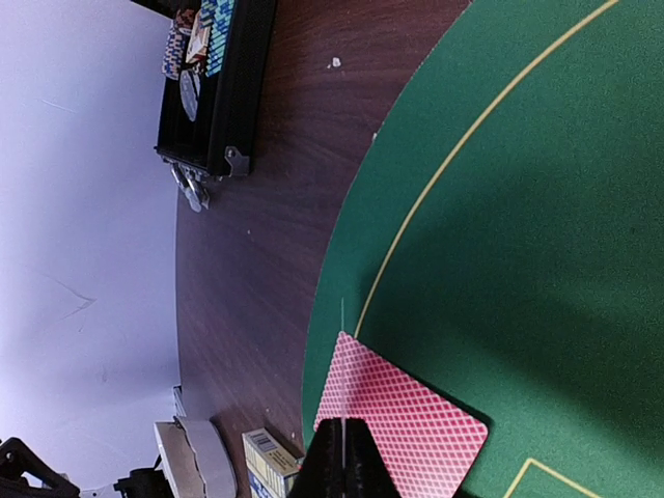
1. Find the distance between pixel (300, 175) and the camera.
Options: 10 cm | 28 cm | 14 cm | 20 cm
20 cm
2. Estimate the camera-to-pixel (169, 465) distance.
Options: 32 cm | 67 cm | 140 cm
32 cm
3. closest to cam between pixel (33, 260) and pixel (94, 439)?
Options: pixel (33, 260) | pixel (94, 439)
pixel (33, 260)
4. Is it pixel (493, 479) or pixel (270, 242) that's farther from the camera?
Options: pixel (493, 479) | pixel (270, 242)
pixel (270, 242)
